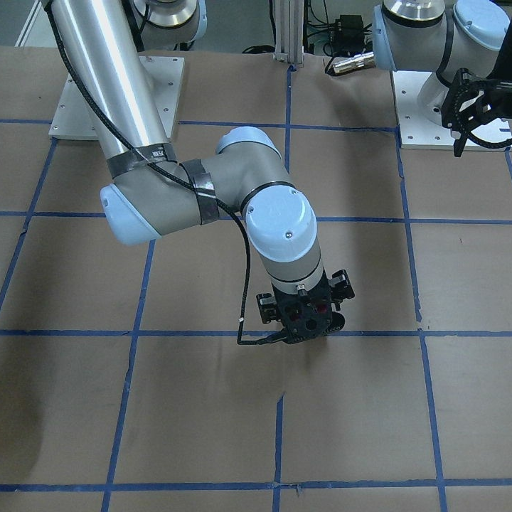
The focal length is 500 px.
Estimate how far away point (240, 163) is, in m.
0.599
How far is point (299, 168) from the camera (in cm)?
103.3
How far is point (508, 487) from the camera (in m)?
0.747
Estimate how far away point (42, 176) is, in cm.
99.3
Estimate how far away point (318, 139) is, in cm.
108.2
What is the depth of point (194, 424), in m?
0.773
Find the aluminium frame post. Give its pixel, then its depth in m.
(289, 14), 1.090 m
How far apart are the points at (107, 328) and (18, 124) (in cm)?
54.2
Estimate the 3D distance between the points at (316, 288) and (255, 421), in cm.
26.1
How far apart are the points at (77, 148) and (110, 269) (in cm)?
31.5
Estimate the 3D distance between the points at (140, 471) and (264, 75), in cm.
87.2
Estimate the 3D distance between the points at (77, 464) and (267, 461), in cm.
28.1
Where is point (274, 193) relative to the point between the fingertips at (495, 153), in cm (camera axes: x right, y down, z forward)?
-25.7, 5.1, -3.2
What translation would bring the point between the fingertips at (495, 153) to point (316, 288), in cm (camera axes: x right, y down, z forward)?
-21.2, 16.3, 7.8
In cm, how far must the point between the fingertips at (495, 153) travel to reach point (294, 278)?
28.3
